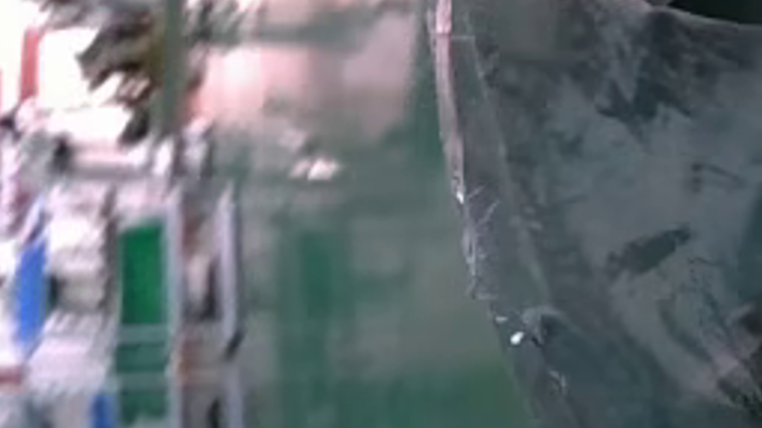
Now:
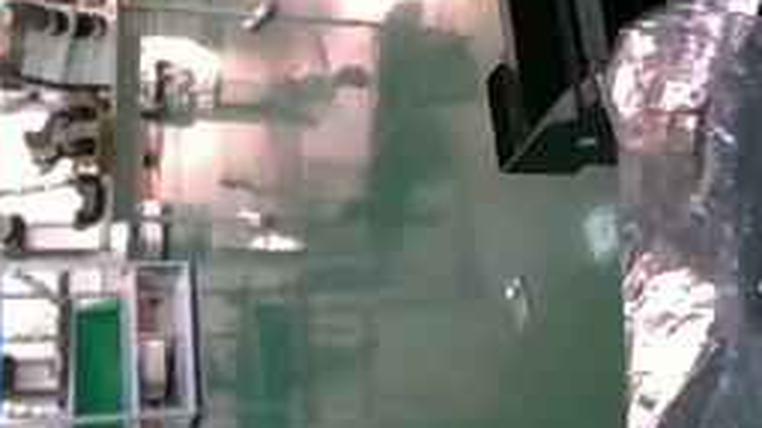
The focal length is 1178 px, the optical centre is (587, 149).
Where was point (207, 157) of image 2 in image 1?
[250, 81]
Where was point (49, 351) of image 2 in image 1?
[93, 267]
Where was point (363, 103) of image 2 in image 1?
[406, 30]
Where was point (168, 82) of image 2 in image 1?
[213, 5]
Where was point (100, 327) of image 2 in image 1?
[143, 246]
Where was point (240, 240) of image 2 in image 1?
[281, 165]
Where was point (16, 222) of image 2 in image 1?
[62, 141]
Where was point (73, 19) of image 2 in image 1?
out of view
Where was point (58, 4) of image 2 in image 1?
out of view
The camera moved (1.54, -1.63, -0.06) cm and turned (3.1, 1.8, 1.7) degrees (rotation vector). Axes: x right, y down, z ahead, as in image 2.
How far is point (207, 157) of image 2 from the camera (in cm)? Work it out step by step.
Match in image 1: (250, 81)
Lens distortion: small
Corrected for the turn = (250, 81) rotated by (-3.1, -1.8, -1.7) degrees = (209, 155)
Shift in x = 209 - 207 = 2 px, too small to triangulate
Estimated depth ≈ 634.7 cm
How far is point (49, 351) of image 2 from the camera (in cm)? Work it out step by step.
Match in image 1: (93, 267)
Lens distortion: small
Corrected for the turn = (93, 267) rotated by (-3.1, -1.8, -1.7) degrees = (50, 349)
Shift in y = 349 - 351 = -2 px, too small to triangulate
Estimated depth ≈ 589.8 cm
